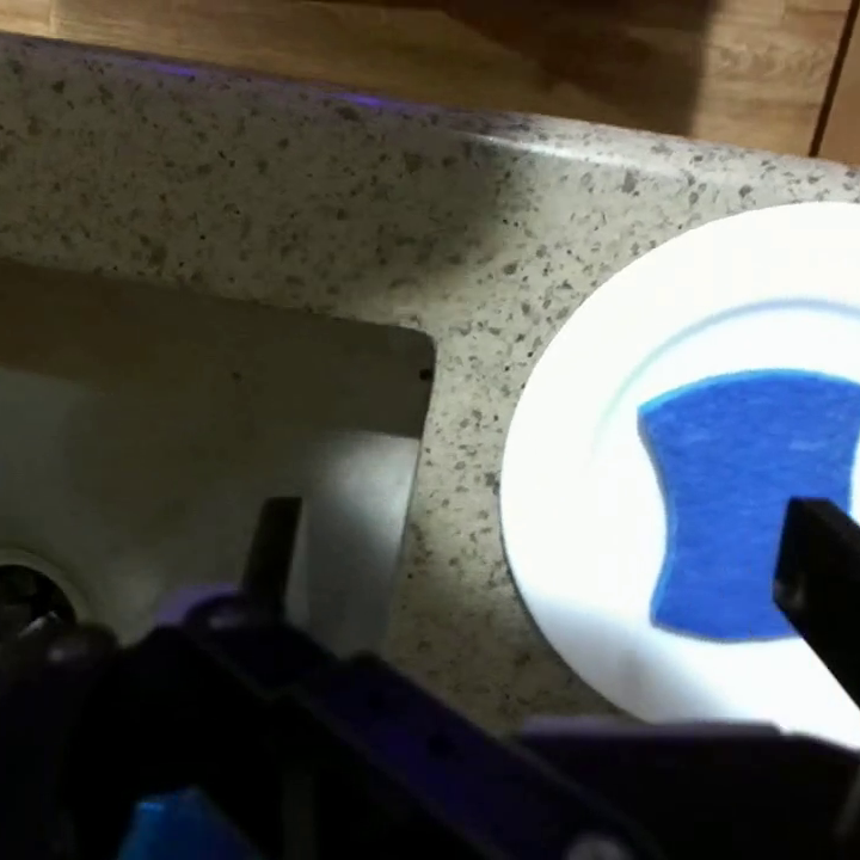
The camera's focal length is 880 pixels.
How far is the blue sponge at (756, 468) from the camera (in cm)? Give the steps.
Actual size ≈ 11.0 cm
Edges: (756, 372), (756, 639)
Size in pixels = 639 - 372 = 267 px
Depth = focal length * actual size / size in pixels = 880 * 11.0 / 267 = 36.3 cm
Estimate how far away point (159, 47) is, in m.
1.164
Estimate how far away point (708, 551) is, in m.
0.353
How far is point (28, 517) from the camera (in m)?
0.582
